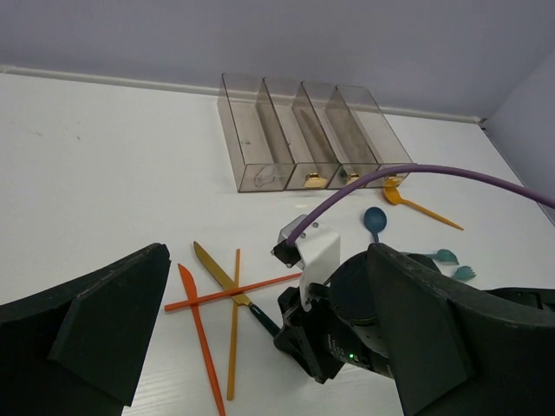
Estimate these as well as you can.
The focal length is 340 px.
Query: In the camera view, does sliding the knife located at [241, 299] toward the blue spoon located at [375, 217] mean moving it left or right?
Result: right
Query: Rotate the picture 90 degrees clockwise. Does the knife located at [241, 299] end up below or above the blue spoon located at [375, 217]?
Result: above
